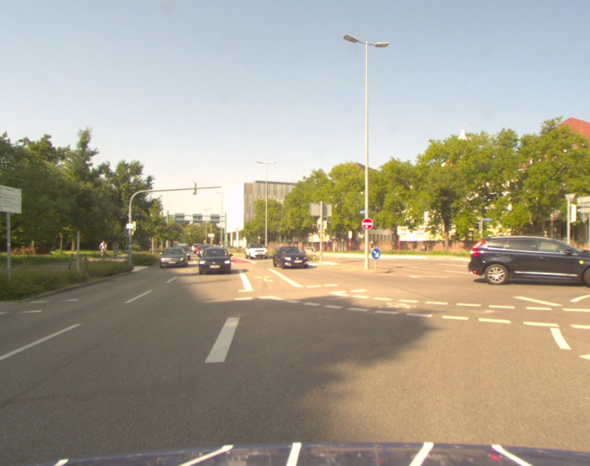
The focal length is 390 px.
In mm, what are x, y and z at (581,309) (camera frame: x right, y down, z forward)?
(6722, 1793, 9003)

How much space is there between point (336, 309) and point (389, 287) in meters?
4.93

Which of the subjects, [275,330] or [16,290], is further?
[16,290]

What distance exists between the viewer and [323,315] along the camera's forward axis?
8.88m

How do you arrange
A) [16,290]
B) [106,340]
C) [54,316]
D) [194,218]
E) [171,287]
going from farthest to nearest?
[194,218]
[171,287]
[16,290]
[54,316]
[106,340]

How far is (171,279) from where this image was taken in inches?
753

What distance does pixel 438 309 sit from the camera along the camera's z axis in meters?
9.26

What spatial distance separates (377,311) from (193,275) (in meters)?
14.2

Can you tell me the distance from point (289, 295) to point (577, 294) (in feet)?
28.4

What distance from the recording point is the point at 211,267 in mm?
20224

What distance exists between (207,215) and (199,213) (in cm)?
145

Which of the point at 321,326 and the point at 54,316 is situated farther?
the point at 54,316

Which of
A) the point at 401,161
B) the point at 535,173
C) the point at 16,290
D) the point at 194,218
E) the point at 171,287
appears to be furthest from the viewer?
the point at 194,218

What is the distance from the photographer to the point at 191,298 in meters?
12.3

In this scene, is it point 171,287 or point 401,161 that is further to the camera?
point 401,161

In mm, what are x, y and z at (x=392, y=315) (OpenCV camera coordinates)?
(2209, 1866, 8650)

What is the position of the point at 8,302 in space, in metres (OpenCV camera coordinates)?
(-8.31, 2.03, 11.28)

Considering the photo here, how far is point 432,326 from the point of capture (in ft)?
24.6

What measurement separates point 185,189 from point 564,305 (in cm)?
2305

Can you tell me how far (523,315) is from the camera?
832 centimetres

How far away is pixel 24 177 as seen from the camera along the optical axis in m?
22.9

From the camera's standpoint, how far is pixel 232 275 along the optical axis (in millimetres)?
20968

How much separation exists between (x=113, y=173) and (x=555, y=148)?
75.0 m
